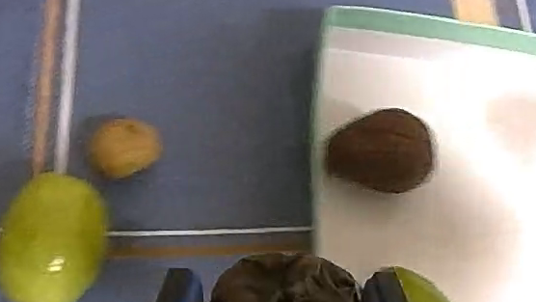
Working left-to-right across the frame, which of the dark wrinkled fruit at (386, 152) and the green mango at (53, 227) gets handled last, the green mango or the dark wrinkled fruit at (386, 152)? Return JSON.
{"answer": "the dark wrinkled fruit"}
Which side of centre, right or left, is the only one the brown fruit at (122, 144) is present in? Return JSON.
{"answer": "left"}
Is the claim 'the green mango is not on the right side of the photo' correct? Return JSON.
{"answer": "yes"}
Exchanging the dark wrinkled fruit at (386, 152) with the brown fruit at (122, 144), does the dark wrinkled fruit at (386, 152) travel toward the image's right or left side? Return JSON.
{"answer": "left"}
